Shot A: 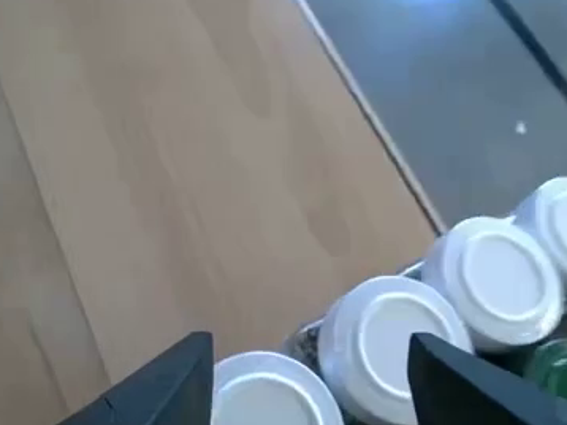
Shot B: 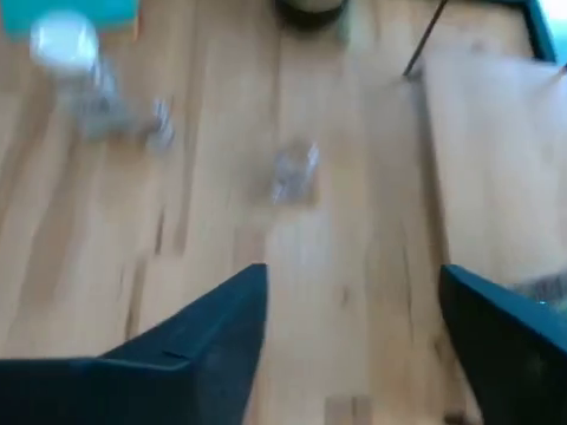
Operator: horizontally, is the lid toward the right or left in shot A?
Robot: right
